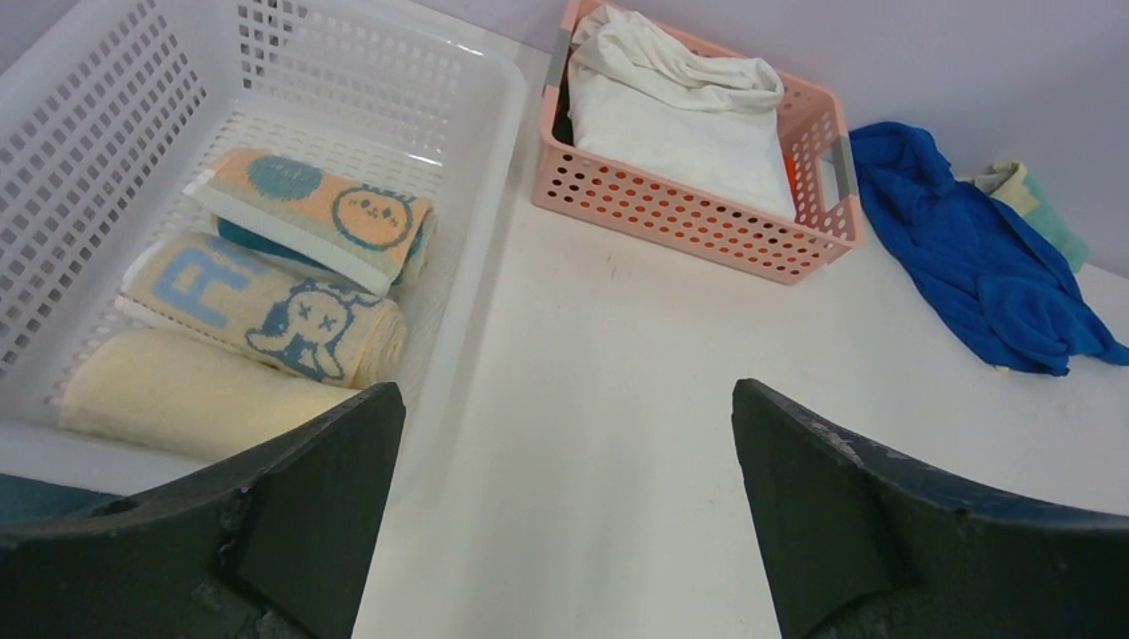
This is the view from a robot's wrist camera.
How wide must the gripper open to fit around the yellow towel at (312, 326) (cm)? Roughly 5.4 cm.
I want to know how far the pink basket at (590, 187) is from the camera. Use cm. Roughly 47.4 cm.
